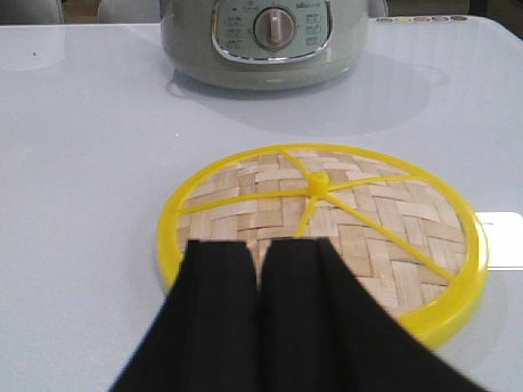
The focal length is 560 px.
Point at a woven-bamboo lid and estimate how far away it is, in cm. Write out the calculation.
Location: (401, 228)
Edge pixels: (173, 195), (486, 268)
Apparent span = √((486 − 173)² + (268 − 195)²) = 321 px
True span ≈ 21.3 cm
Distance from the camera = focal length × true span / apparent span = 560 × 21.3 / 321 = 37.2 cm
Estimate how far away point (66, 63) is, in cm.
71.0
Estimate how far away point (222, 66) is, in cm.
57.6
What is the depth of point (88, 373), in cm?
30.1
